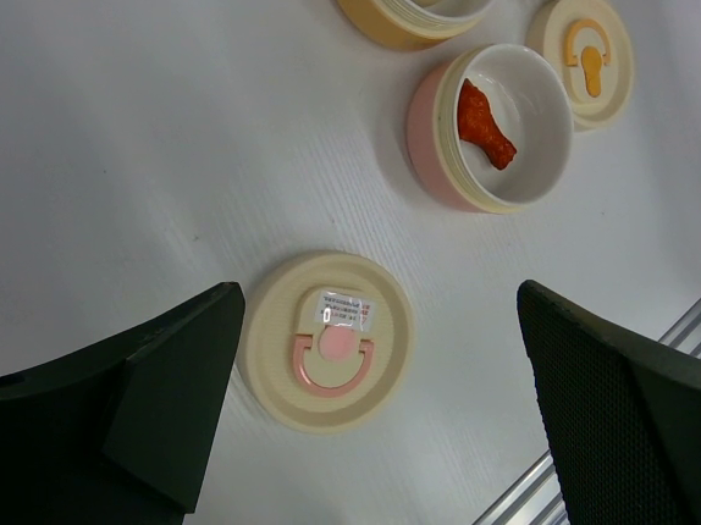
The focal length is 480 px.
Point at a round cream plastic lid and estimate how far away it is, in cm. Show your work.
Pixel: (321, 375)
Edge pixels: (307, 432), (346, 254)
Apparent size = sqrt((346 - 307)**2 + (432 - 254)**2) = 182 px
True size ~ 11.2 cm
Depth = focal length * true size / apparent size = 480 * 11.2 / 182 = 29.5 cm
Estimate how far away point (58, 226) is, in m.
0.246
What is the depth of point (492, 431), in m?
0.387
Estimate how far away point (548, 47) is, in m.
0.385
